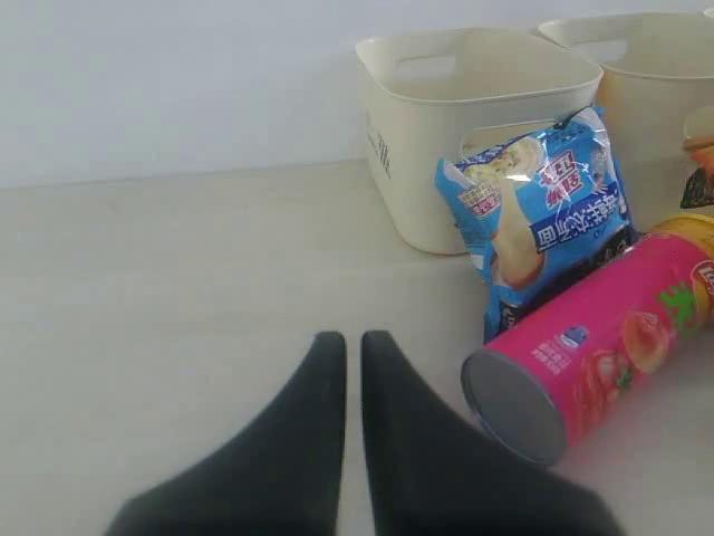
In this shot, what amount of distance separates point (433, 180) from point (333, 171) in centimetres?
24.4

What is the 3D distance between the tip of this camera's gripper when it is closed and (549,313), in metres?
0.22

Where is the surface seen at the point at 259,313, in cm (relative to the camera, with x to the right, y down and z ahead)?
(-7.5, 5.6, 43.3)

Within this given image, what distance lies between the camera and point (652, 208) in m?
0.47

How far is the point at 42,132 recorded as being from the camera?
63.0 cm

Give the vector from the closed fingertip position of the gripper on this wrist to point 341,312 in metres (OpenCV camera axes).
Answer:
(-0.012, 0.022, 0.309)

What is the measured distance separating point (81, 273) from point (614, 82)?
476 mm

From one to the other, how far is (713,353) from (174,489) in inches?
16.17

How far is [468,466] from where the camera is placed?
6.4cm

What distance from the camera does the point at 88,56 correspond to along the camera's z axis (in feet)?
1.93

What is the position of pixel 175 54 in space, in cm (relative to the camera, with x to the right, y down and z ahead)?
(-19.3, -20.3, 59.6)

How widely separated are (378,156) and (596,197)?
23.5 centimetres

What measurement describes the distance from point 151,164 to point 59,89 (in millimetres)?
121

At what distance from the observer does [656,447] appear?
0.32 meters

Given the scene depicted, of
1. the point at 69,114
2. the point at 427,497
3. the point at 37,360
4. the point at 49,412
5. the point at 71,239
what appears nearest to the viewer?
the point at 427,497

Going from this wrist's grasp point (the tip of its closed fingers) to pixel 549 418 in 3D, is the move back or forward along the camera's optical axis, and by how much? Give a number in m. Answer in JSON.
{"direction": "forward", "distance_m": 0.151}

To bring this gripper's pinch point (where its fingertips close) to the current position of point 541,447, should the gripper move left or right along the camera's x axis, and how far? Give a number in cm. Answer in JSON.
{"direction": "right", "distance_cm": 9.4}

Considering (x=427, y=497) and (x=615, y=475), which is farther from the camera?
(x=615, y=475)

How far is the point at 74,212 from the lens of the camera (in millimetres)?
598

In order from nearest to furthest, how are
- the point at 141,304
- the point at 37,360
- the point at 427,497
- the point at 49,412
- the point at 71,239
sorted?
the point at 427,497, the point at 49,412, the point at 37,360, the point at 141,304, the point at 71,239

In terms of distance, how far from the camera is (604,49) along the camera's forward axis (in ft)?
2.04

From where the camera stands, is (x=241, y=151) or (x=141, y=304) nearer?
(x=141, y=304)

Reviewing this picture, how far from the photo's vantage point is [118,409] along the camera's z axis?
1.174 ft

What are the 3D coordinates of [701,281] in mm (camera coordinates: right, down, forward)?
(208, 23, 333)

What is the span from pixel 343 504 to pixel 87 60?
1.728 ft

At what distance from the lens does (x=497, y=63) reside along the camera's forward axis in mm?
599

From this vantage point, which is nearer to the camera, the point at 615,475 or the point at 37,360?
the point at 615,475
